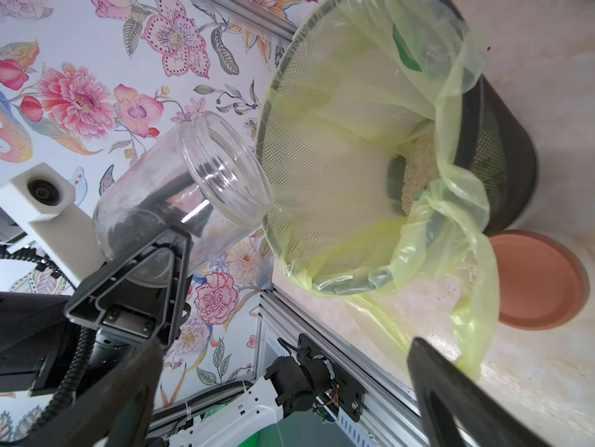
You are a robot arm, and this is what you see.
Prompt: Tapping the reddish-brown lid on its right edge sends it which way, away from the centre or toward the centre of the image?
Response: Toward the centre.

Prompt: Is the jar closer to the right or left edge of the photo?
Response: Left.

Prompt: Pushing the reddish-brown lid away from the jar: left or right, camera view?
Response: Right.

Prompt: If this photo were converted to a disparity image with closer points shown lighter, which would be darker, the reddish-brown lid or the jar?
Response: The reddish-brown lid.

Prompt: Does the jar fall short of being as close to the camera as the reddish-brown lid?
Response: No.

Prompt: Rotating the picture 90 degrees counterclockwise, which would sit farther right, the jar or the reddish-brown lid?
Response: The reddish-brown lid.

